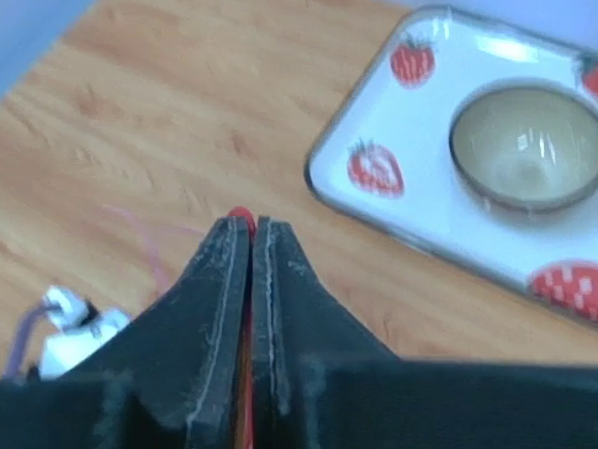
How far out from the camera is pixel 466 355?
663mm

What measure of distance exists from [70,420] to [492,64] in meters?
0.811

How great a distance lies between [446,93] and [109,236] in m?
0.361

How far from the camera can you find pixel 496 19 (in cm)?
81.3

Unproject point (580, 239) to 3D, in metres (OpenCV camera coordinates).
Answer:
(0.238, 0.011, 0.698)

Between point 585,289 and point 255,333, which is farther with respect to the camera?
point 585,289

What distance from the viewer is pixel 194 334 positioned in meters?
0.090

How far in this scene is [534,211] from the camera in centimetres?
65.9

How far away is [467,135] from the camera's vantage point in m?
0.704

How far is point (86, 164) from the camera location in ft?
2.676

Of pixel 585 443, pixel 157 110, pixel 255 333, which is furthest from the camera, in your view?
pixel 157 110

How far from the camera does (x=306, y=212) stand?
0.752 m

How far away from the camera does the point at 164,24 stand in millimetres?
908

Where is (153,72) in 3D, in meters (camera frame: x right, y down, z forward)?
(-0.163, -0.170, 0.870)

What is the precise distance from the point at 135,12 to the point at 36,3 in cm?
12.5

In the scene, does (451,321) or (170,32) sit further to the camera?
(170,32)

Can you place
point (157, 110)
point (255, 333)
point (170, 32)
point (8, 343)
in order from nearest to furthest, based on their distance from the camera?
point (255, 333) < point (8, 343) < point (157, 110) < point (170, 32)

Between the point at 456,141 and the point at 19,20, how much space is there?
1.818ft

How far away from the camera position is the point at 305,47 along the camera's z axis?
85.9cm

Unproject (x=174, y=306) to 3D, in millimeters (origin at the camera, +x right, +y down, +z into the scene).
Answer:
(-16, 10, 99)

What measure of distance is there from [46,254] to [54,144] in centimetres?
13.5

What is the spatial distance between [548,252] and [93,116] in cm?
48.3

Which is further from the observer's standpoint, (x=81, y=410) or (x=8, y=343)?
(x=8, y=343)
